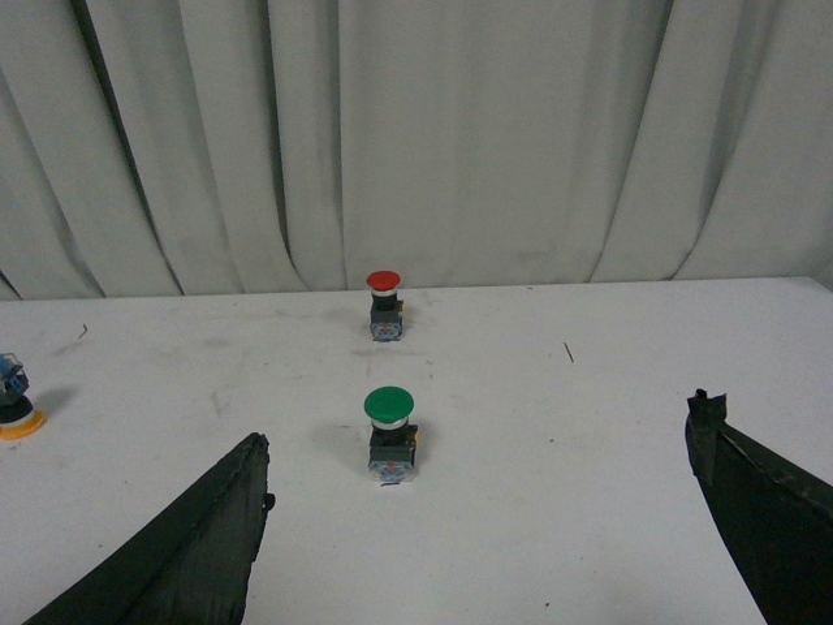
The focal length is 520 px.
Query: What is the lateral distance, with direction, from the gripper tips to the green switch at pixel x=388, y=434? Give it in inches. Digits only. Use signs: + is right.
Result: -1.2
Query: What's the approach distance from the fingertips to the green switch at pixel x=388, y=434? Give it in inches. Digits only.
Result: 8.8
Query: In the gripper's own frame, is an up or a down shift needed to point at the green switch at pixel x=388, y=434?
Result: down
